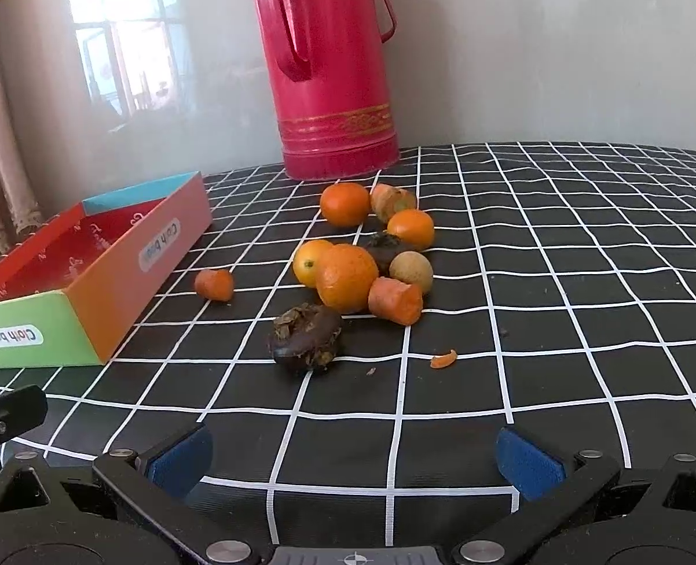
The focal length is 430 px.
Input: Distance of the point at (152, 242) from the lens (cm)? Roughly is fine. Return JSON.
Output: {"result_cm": 32}
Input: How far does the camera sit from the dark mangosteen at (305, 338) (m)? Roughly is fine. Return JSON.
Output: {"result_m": 0.20}
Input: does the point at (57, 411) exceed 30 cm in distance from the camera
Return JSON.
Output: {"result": false}
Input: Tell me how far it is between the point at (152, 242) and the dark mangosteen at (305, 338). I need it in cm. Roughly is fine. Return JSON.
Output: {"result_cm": 19}
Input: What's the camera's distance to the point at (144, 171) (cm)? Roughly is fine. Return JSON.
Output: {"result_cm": 68}
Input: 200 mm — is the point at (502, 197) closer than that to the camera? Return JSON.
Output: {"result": false}
